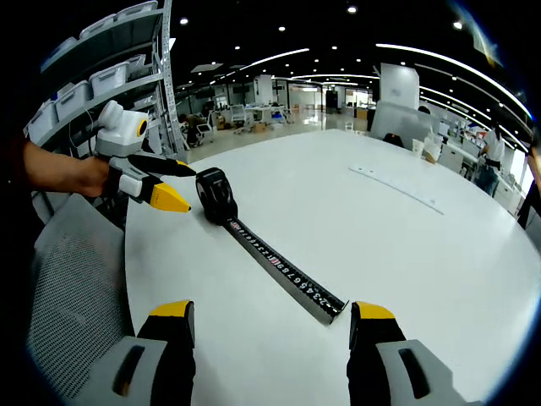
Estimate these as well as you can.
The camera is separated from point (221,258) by 23.9 cm.
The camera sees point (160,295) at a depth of 18.7 cm.
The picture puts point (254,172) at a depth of 46.6 cm.
